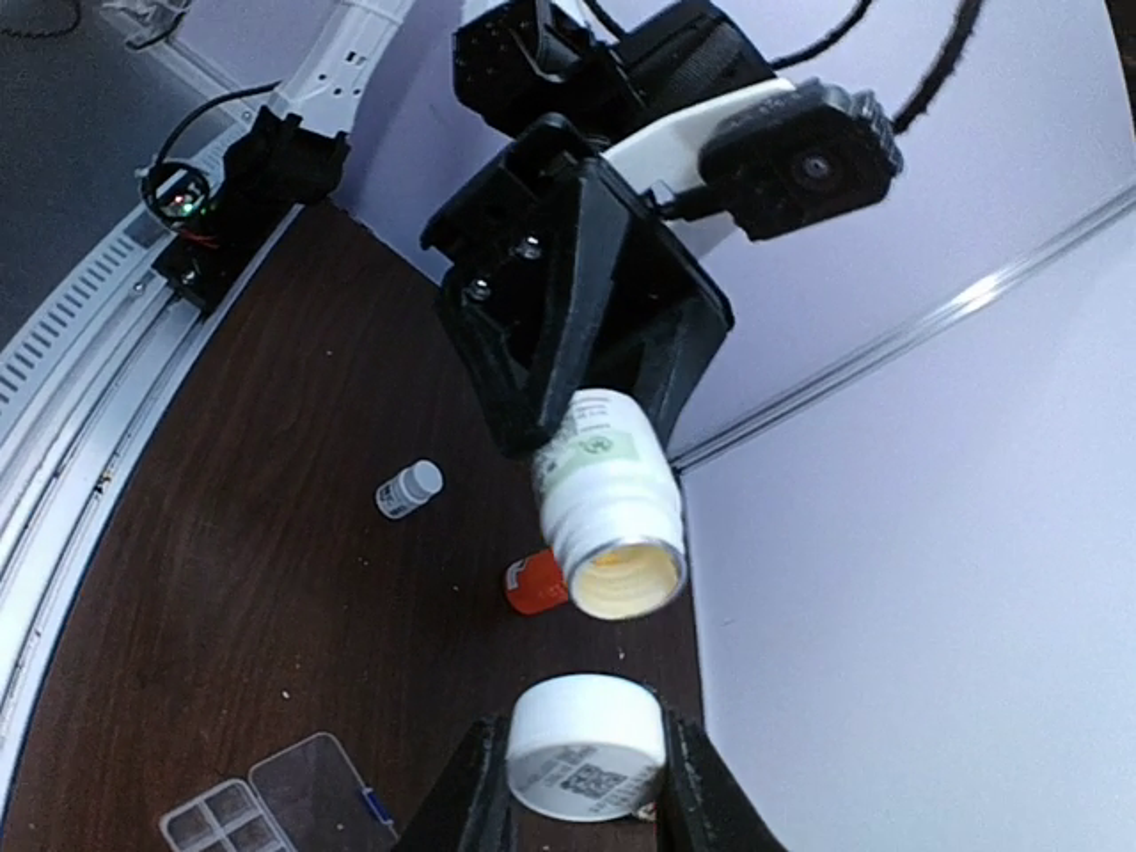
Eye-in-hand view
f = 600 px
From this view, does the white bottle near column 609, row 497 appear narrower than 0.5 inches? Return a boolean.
false

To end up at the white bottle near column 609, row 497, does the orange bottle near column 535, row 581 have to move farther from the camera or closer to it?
closer

